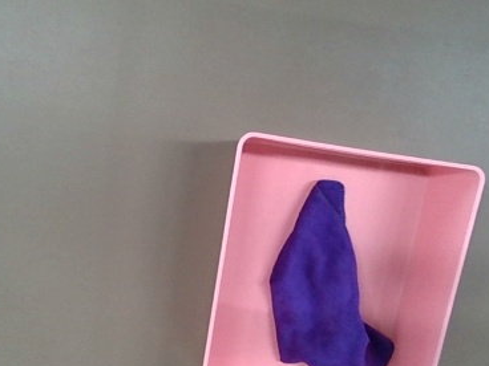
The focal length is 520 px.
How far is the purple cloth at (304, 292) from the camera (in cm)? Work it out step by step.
Real span ≈ 10.0 cm
Edges: (273, 302), (356, 276)
Apparent span = √((356 − 273)² + (302 − 276)²) = 87 px
Distance from the camera = focal length × real span ÷ apparent span = 520 × 10.0 ÷ 87 = 59.8 cm
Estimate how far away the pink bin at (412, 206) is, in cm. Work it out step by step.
Real span ≈ 25.2 cm
Edges: (217, 282), (448, 318)
Apparent span = √((448 − 217)² + (318 − 282)²) = 234 px
Distance from the camera = focal length × real span ÷ apparent span = 520 × 25.2 ÷ 234 = 56.0 cm
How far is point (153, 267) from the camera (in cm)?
60.9
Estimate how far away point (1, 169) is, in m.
0.585
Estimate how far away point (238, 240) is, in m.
0.602
